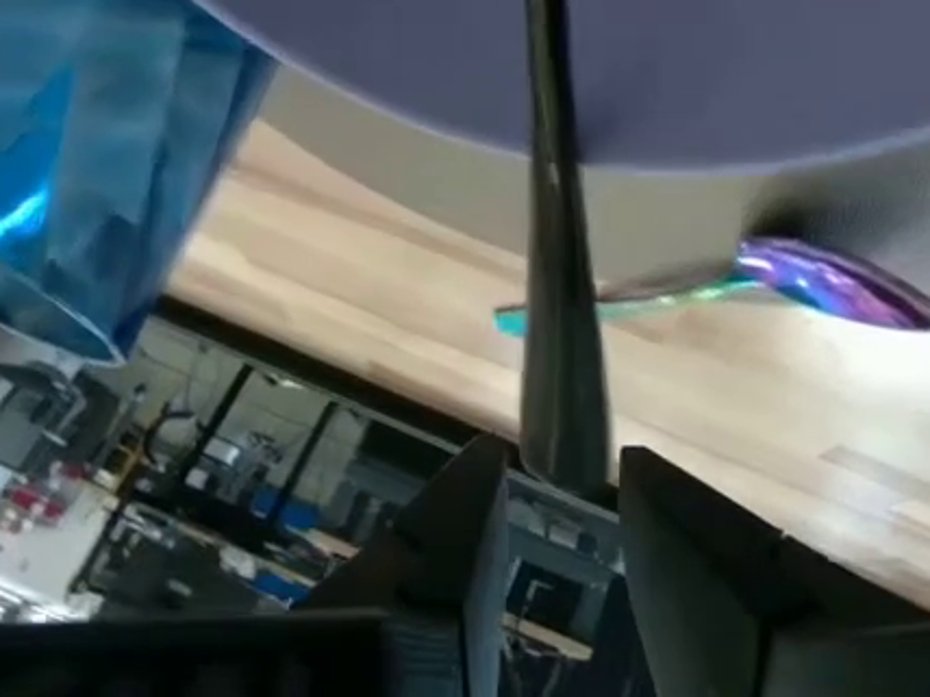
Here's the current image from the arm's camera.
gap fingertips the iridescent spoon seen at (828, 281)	12 centimetres.
